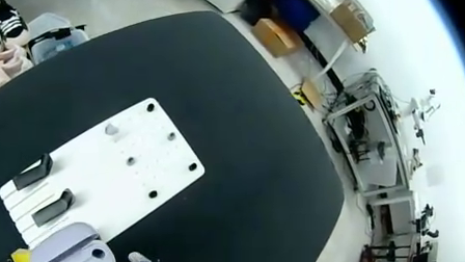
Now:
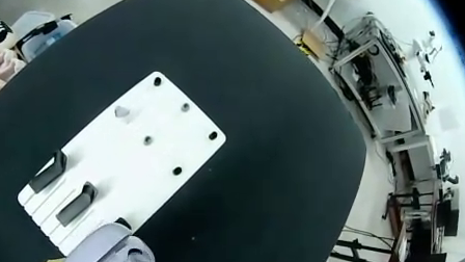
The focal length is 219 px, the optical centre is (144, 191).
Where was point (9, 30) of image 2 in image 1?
[25, 27]
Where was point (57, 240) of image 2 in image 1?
[29, 239]
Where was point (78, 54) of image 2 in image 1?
[83, 67]
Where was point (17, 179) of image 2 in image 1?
[2, 173]
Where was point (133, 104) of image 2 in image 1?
[123, 124]
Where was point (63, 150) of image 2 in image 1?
[51, 154]
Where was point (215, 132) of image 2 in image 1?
[195, 164]
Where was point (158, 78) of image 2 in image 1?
[151, 104]
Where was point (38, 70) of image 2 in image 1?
[44, 74]
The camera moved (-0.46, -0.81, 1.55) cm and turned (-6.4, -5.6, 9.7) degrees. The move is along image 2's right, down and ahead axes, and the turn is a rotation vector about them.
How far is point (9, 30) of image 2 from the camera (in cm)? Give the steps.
Match in image 1: (25, 27)
Lens distortion: too large to triangulate
Estimated depth ≈ 51.2 cm
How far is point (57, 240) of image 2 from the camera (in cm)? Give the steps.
Match in image 1: (29, 239)
Lens distortion: too large to triangulate
Estimated depth ≈ 29.5 cm
